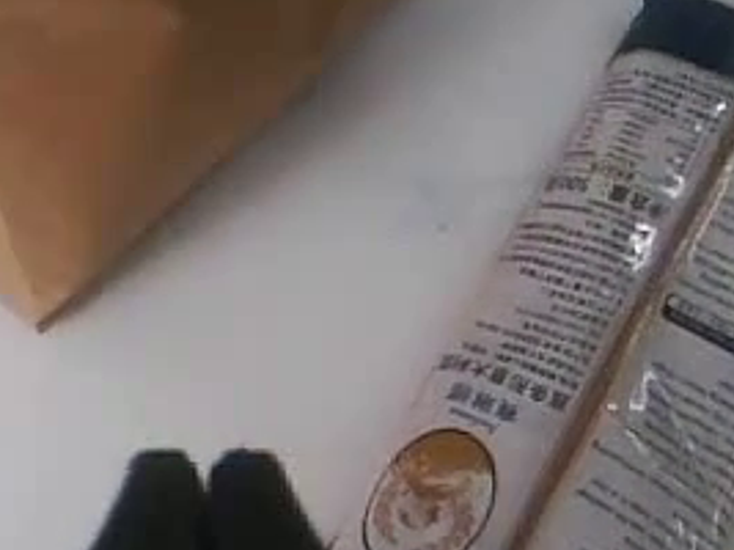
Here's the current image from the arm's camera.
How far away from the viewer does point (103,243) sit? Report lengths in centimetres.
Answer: 39.6 centimetres.
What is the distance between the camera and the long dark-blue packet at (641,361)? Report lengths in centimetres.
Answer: 39.3 centimetres.
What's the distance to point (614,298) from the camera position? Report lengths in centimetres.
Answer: Its depth is about 40.0 centimetres.
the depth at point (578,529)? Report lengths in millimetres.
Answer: Looks like 368 millimetres.
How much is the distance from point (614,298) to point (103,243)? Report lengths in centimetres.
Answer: approx 14.8 centimetres
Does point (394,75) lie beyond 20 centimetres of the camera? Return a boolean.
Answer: true
